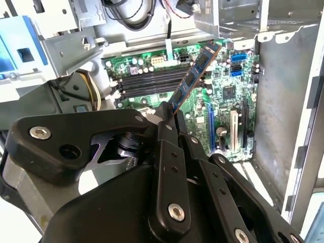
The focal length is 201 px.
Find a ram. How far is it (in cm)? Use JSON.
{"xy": [195, 75], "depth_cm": 14.7}
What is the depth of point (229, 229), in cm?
6.5
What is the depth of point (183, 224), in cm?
6.1
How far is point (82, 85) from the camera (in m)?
0.35
